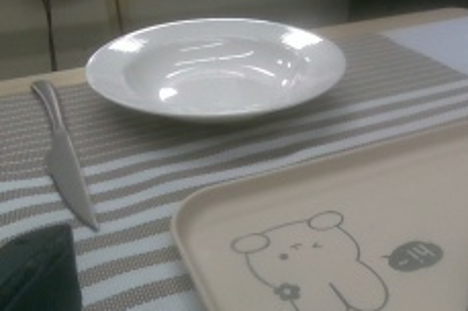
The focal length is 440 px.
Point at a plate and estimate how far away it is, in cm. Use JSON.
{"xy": [205, 68], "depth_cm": 41.0}
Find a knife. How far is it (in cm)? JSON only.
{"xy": [64, 168], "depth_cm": 29.1}
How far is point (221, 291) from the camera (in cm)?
20.9
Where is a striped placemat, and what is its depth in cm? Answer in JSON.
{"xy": [150, 158], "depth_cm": 30.5}
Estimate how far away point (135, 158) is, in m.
0.305
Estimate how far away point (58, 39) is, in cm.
130.9
